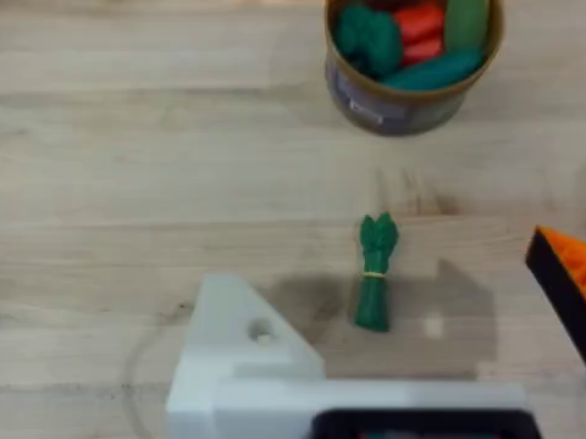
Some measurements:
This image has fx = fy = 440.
Prompt: At what distance from the camera does point (191, 111) appear?
Response: 43.9 cm

Prompt: point (429, 366) further than 54 cm from cam
Return a boolean.
Response: False

Prompt: Compute the norm of the vector from point (148, 189) to point (191, 111).
Response: 8.6 cm

Prompt: depth from camera for point (49, 421)
Response: 38.5 cm

Prompt: Give the 3D distance separating point (430, 128) and point (487, 294).
Response: 16.0 cm

